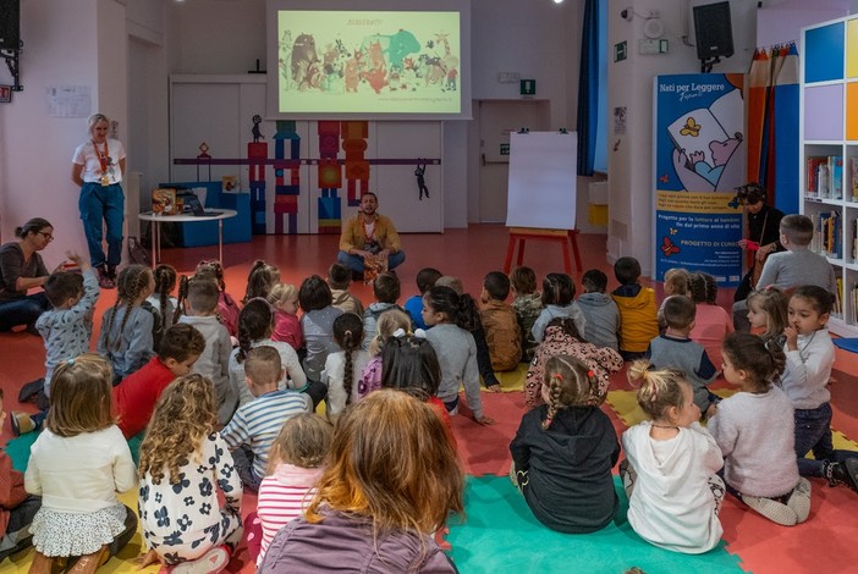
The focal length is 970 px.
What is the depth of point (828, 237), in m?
6.891
